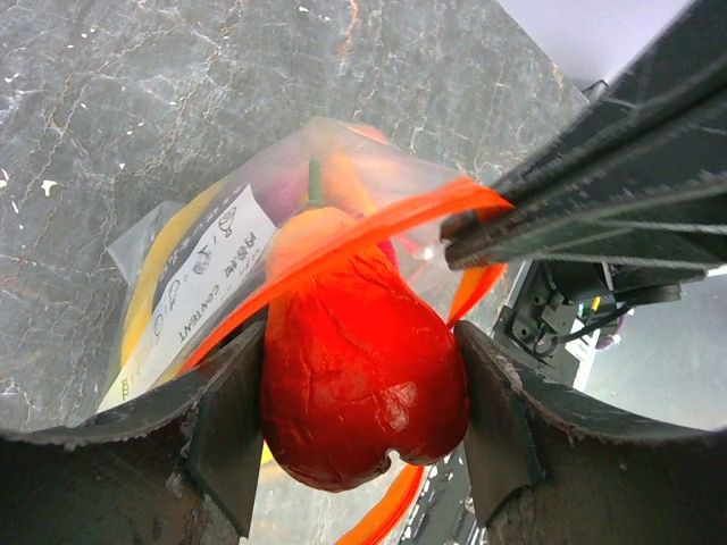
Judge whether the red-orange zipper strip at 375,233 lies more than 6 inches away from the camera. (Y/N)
N
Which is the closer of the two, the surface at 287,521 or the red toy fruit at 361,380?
the red toy fruit at 361,380
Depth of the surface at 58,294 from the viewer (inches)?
10.9 inches
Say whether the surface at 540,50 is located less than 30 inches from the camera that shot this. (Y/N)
Y
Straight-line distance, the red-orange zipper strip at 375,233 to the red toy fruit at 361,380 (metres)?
0.035 metres
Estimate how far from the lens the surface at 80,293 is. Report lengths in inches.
11.1 inches
